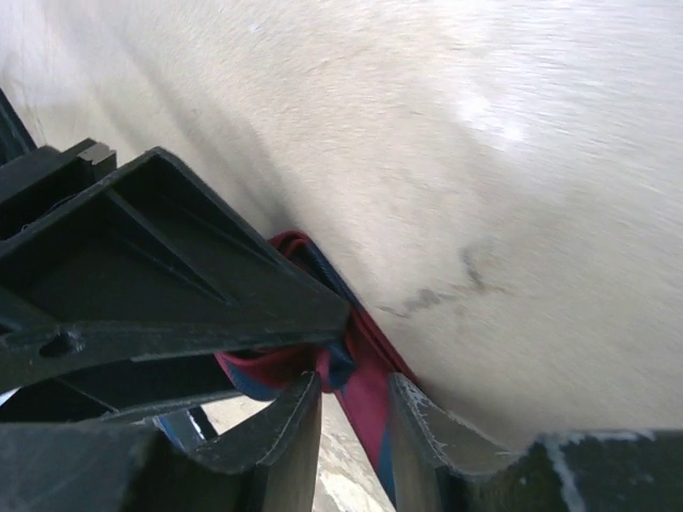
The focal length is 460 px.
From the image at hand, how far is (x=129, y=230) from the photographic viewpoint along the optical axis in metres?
0.14

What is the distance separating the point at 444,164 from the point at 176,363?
4.48 inches

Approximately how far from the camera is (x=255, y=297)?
5.61 inches

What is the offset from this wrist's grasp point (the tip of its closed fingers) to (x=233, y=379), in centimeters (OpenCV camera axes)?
(-4.0, 0.4, 1.4)

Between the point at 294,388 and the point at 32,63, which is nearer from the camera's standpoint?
the point at 294,388

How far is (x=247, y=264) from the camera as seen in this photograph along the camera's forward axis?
0.15 meters

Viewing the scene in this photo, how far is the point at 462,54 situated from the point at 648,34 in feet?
0.12

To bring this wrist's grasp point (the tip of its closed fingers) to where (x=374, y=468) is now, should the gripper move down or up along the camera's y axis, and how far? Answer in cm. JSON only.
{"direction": "down", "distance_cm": 4.5}

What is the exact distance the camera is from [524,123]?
99 millimetres

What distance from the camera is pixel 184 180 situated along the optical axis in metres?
0.14

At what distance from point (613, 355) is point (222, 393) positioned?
4.86 inches

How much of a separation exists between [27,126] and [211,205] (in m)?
0.37

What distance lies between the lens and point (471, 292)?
0.12 meters

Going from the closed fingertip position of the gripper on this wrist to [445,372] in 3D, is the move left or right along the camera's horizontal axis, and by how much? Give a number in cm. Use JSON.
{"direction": "right", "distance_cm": 2.9}

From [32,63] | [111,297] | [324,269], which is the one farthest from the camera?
[32,63]

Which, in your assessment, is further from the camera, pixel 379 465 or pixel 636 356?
pixel 379 465

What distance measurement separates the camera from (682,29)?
7.4cm

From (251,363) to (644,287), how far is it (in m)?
0.11

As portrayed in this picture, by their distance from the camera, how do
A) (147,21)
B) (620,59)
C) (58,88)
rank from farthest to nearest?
(58,88) → (147,21) → (620,59)

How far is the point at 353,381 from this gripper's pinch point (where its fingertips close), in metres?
0.02

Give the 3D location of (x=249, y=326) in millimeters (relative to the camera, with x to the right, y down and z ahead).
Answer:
(-27, 21, 136)

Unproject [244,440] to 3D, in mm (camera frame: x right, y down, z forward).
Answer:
(-17, 33, 84)

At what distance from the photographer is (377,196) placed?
0.14 meters

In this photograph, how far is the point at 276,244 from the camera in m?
0.17

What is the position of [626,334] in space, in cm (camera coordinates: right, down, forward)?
(6.2, 1.7, 9.7)

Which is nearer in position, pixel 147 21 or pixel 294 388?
pixel 294 388
